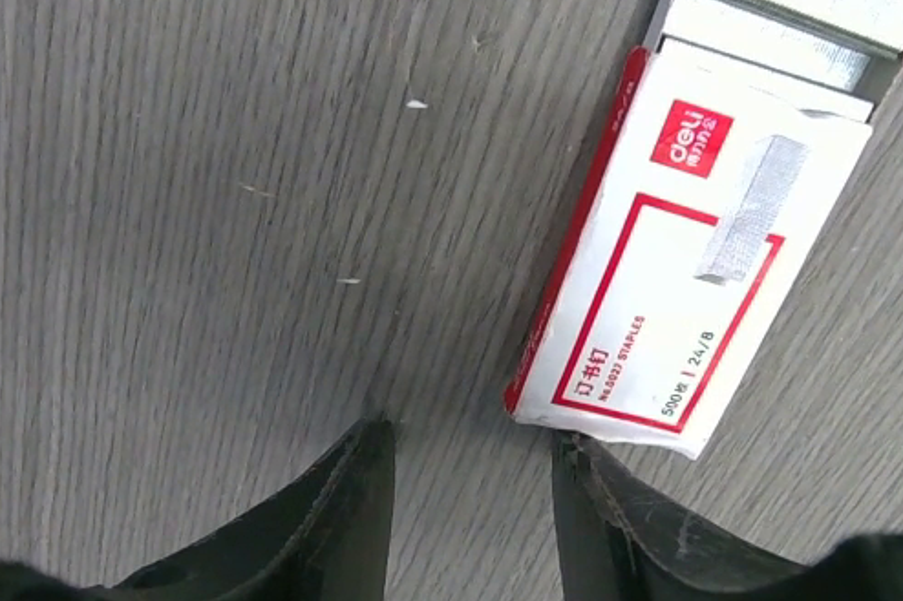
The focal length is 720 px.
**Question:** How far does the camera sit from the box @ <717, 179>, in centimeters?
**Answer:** 11.4

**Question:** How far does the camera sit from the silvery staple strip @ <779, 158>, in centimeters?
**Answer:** 11.2

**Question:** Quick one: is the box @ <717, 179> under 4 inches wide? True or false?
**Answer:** true

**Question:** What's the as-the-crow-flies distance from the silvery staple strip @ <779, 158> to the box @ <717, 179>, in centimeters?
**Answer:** 1.0

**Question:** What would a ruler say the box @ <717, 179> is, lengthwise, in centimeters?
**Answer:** 6.7

